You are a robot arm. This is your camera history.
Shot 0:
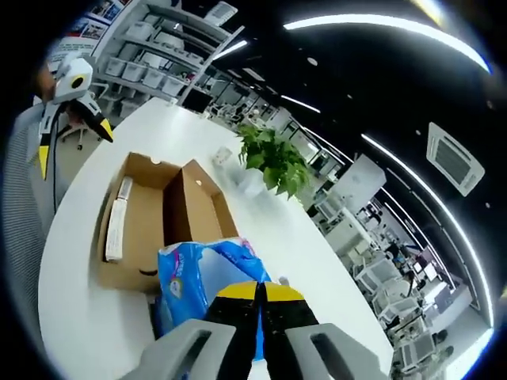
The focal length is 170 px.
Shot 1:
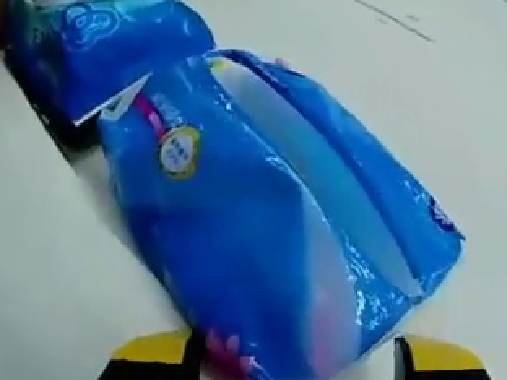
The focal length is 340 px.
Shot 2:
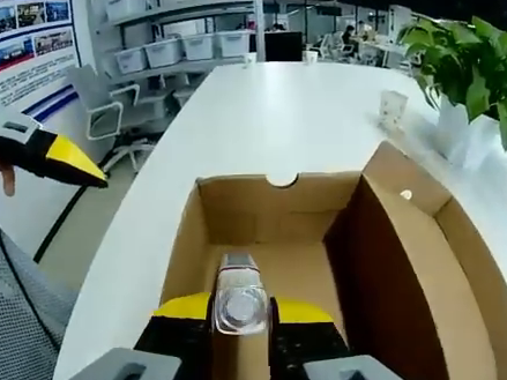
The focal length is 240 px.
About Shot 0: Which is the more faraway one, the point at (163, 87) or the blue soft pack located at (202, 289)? the point at (163, 87)
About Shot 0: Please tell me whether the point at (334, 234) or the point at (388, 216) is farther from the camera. the point at (388, 216)
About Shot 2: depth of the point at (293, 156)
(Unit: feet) 1.3 ft
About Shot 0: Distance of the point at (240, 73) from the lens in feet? 16.3 ft
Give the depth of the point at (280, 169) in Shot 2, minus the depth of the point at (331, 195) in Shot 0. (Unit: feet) -9.6 ft
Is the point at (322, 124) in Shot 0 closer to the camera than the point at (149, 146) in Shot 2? no
